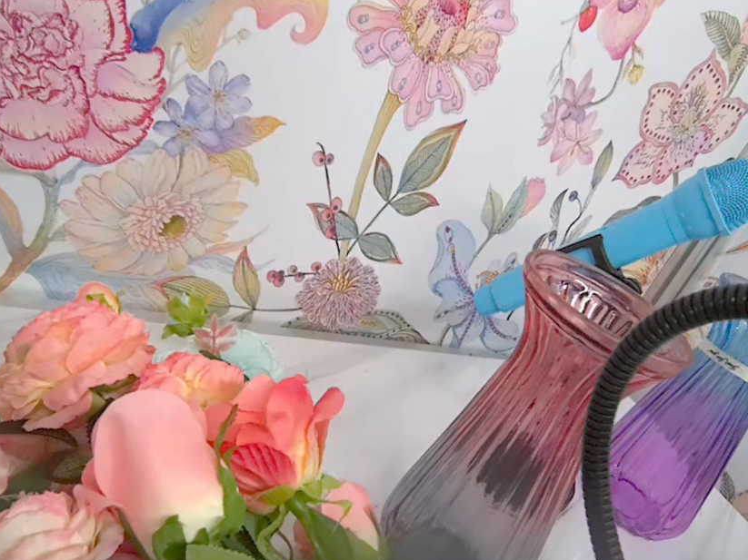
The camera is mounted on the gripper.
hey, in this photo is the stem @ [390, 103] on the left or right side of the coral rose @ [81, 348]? Right.
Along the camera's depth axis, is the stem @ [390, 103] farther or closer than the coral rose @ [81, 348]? Farther.
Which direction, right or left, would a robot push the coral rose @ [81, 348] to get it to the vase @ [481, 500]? Right.
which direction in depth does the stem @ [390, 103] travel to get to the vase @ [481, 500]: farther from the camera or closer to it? Closer.
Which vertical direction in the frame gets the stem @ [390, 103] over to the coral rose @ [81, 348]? Down.
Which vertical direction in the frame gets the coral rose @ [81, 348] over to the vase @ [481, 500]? Down.
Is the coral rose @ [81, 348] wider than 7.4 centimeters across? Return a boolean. False
